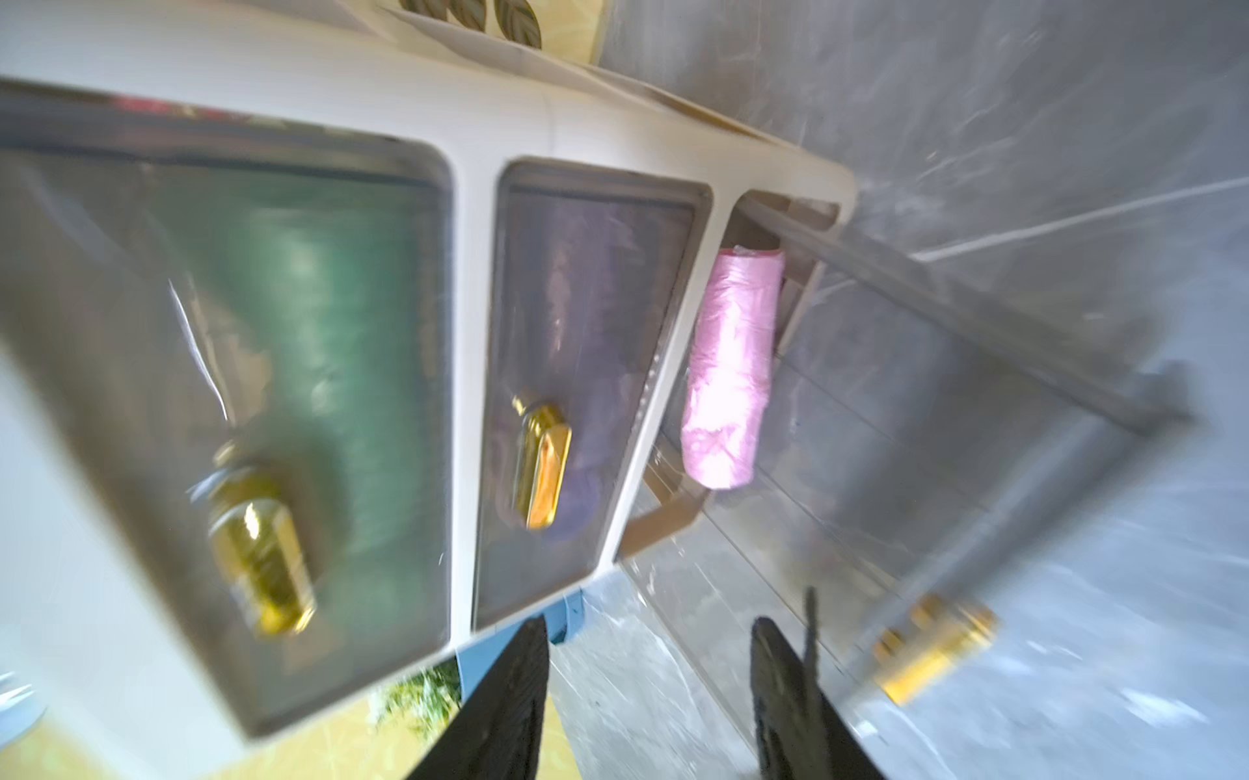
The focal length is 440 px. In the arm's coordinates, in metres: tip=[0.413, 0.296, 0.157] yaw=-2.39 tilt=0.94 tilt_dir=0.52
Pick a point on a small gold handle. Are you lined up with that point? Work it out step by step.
Small gold handle: at (544, 429)
Spot straight below the gripper: (928, 462)
Gap right in the image ≈ -0.066 m
Gap up in the image ≈ 0.023 m
Image right, in the arm's axes = (cos(yaw), sin(yaw)) = (cos(-2.39), sin(-2.39)) = (-0.731, -0.683)
Image up, in the arm's axes = (-sin(yaw), cos(yaw)) = (0.683, -0.731)
Move = gap right · image right + gap up · image up = -0.066 · (-0.731, -0.683) + 0.023 · (0.683, -0.731) = (0.064, 0.028) m
Target = tip + move = (0.413, 0.296) + (0.064, 0.028) = (0.477, 0.324) m
Length of the move = √(0.064² + 0.028²) = 0.070 m
Lined up (within 0.02 m)? 0.070 ≥ 0.02, so no
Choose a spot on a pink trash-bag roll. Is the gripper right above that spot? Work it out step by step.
Pink trash-bag roll: at (730, 353)
Spot straight below the gripper: (928, 462)
Gap right in the image ≈ -0.066 m
Gap up in the image ≈ 0.037 m
Image right, in the arm's axes = (cos(yaw), sin(yaw)) = (cos(-2.39), sin(-2.39)) = (-0.731, -0.683)
Image up, in the arm's axes = (-sin(yaw), cos(yaw)) = (0.683, -0.731)
Move = gap right · image right + gap up · image up = -0.066 · (-0.731, -0.683) + 0.037 · (0.683, -0.731) = (0.074, 0.018) m
Target = tip + move = (0.413, 0.296) + (0.074, 0.018) = (0.487, 0.314) m
Length of the move = √(0.074² + 0.018²) = 0.076 m
Lined up (within 0.02 m)? 0.076 ≥ 0.02, so no
